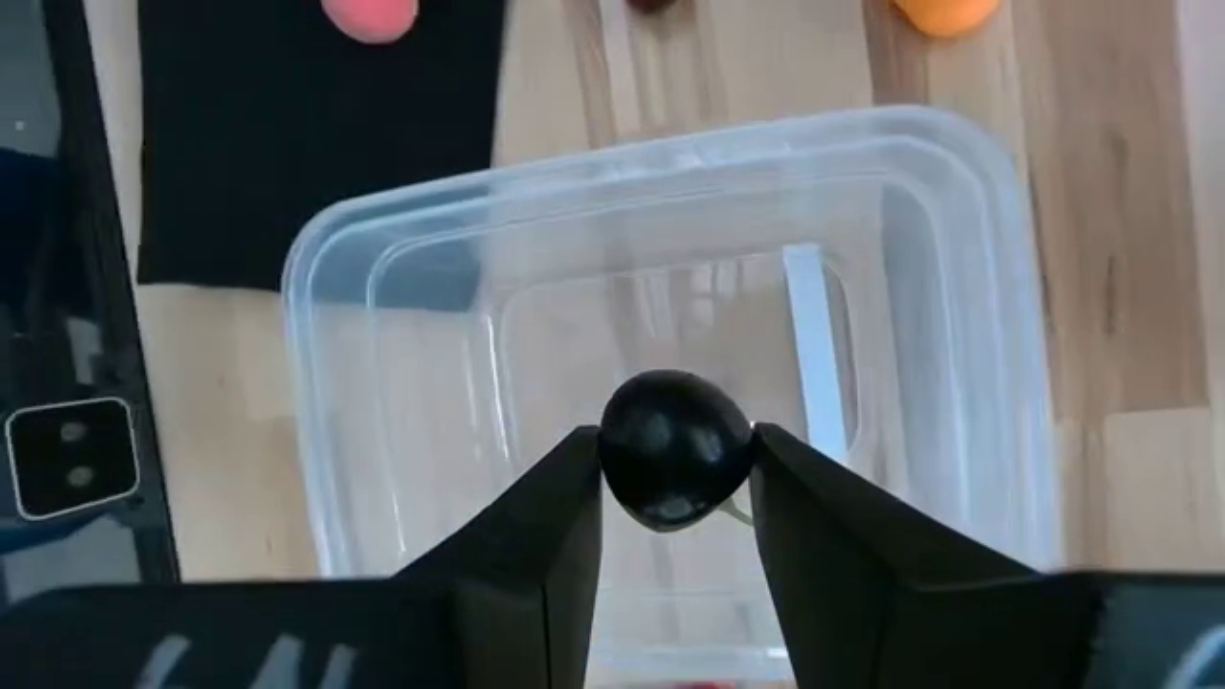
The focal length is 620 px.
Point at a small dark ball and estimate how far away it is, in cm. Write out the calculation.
Pixel: (674, 423)
Opposite edges: (620, 386), (720, 503)
Span in the image = sqrt((720 - 620)**2 + (503 - 386)**2) = 154 px
Real span ~ 2.5 cm
Distance from the camera = focal length * real span / span in the image = 620 * 2.5 / 154 = 10.1 cm
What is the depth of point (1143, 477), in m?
0.201
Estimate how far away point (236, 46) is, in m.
0.235
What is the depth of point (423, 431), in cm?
25.2
